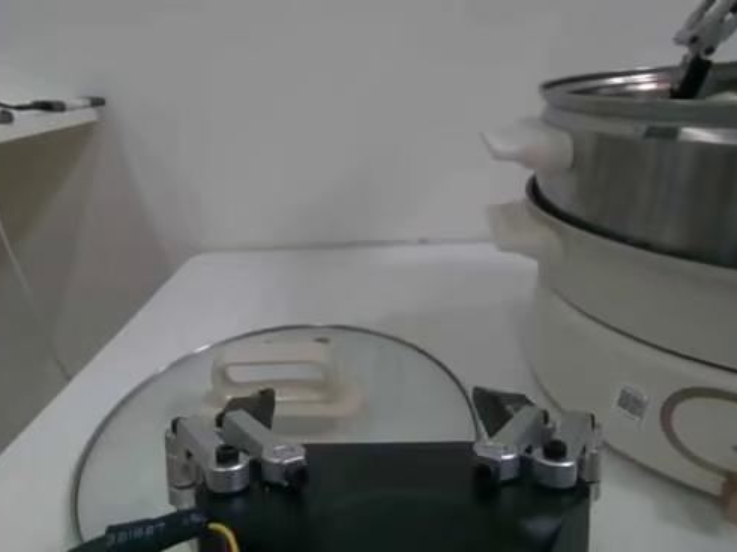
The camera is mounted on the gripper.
Operator: What's the range from the camera to the spot at pixel [571, 63]? (in cm) No need to be exact. Don't use digits.
Robot: Fifty-eight centimetres.
Operator: Please report the distance between the lens and the spot at pixel [198, 342]. (in cm) No need to be exact. Don't use digits.
Robot: Forty-eight centimetres.
Operator: From this vantage point, how far off is the spot at pixel [81, 216]? (in cm) No need to be exact. Don't use digits.
Robot: Sixty-nine centimetres.
Operator: How much deeper does the spot at pixel [469, 81] sit in the image than the spot at pixel [329, 330]? (in cm) No need to be exact. Don't use digits.
Robot: Twelve centimetres.
